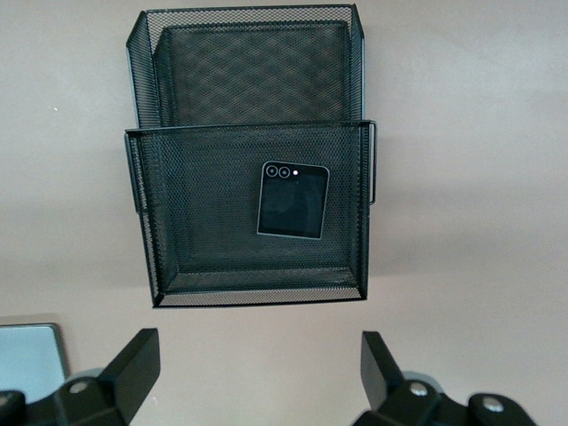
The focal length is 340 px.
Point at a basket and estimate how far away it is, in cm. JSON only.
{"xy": [208, 262], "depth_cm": 54.0}
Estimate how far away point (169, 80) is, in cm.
46.1
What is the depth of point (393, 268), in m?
0.55
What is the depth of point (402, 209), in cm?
52.4
